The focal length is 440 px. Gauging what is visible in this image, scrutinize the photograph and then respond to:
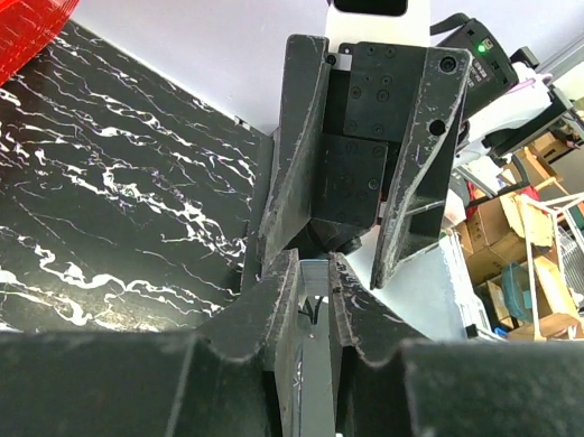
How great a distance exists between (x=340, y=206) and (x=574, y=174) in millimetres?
4191

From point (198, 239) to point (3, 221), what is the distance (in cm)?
22.3

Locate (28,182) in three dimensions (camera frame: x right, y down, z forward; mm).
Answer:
(-290, -40, 494)

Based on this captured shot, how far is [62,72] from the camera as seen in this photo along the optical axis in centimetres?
60.5

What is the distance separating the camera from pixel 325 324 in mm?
659

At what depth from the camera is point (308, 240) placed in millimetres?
638

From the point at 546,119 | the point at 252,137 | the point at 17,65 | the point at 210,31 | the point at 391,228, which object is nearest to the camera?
the point at 391,228

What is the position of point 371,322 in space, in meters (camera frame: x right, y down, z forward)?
(0.016, 0.020, 0.086)

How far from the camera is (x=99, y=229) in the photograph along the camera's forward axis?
1.699 ft

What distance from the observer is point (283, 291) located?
10.4 cm

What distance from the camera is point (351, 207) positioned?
0.248 meters

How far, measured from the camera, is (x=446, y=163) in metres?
0.219

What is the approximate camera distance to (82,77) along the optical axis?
0.623 m

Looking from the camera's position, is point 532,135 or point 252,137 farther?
point 252,137

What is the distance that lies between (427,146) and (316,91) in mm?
64

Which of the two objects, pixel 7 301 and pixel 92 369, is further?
pixel 7 301

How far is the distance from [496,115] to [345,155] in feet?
0.845

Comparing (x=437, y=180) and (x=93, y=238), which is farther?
(x=93, y=238)

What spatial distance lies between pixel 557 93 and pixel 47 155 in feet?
1.955

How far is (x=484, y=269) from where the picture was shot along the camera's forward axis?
2.865 meters

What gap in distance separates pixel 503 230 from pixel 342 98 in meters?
2.795

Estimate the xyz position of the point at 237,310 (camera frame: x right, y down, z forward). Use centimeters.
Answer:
(-1.1, 1.9, 9.4)

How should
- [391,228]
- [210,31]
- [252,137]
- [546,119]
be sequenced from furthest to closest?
1. [252,137]
2. [210,31]
3. [546,119]
4. [391,228]
